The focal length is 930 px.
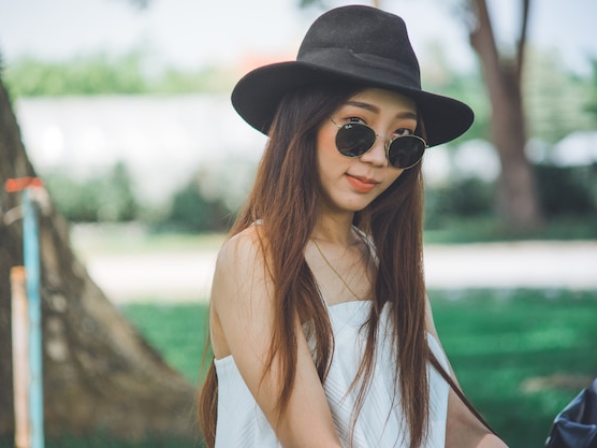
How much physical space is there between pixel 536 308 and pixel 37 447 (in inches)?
275

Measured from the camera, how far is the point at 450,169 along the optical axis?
25.1 meters

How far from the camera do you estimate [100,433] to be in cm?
418

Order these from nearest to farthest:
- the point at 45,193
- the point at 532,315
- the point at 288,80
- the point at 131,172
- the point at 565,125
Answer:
1. the point at 288,80
2. the point at 45,193
3. the point at 532,315
4. the point at 131,172
5. the point at 565,125

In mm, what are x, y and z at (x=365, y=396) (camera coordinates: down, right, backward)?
(380, 147, -2042)

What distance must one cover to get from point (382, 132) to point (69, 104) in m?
30.7

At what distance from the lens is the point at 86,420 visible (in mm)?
4206

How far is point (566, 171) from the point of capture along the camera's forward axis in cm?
2216

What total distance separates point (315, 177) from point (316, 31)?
1.15 ft

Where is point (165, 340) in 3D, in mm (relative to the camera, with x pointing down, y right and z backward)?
(1002, -1146, -8047)

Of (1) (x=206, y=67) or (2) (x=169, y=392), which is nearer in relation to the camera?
(2) (x=169, y=392)

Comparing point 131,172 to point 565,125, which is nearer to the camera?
point 131,172

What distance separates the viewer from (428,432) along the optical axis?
2139 millimetres

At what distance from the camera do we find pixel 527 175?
1880 cm

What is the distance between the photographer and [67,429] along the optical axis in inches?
164

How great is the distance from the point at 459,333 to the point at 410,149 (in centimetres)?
606

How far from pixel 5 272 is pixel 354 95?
2419mm

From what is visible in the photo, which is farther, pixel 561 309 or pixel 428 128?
pixel 561 309

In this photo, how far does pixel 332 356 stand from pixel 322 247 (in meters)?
0.30

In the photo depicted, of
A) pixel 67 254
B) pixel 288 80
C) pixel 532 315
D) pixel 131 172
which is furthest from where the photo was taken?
pixel 131 172

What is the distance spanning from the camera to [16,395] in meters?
3.94

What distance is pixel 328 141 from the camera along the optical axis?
2.11 metres

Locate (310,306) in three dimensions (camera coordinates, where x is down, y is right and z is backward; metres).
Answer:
(0.18, 0.03, -2.01)
